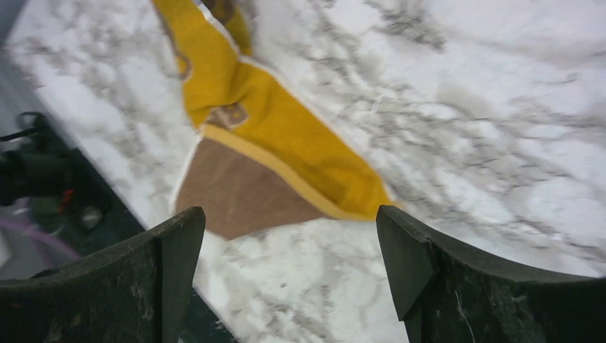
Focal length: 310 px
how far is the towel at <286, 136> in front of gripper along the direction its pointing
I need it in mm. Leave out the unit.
163

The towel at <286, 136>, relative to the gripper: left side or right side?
left

